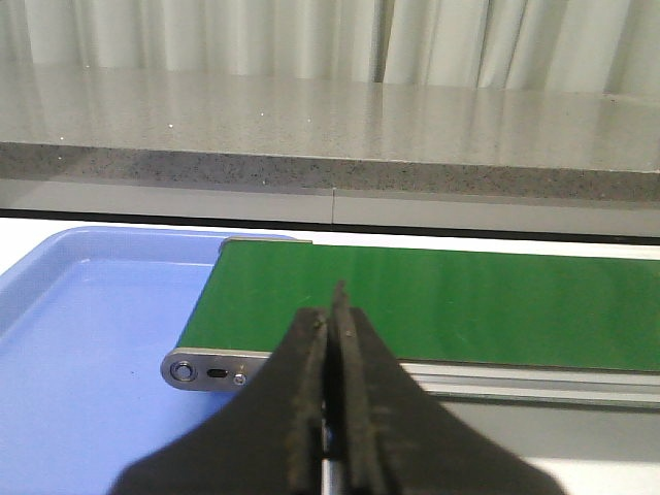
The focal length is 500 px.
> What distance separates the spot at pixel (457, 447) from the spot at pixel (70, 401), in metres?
0.352m
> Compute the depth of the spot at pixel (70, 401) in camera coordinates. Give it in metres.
0.345m
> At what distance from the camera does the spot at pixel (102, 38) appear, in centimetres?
104.3cm
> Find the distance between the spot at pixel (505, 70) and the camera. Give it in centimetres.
112.0cm
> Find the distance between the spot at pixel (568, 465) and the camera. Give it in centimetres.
32.2cm
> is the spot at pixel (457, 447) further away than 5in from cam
no
